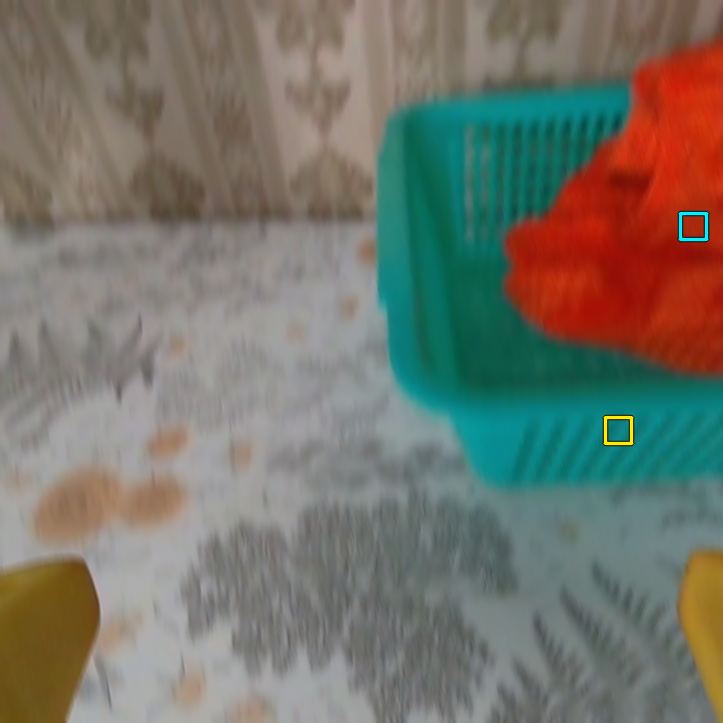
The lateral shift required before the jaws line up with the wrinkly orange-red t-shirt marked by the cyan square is 0.175 m to the right.
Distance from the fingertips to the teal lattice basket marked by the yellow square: 0.166 m.
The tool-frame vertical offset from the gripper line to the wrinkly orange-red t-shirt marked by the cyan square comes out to 0.002 m up.
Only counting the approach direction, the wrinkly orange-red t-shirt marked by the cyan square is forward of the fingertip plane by 0.256 m.
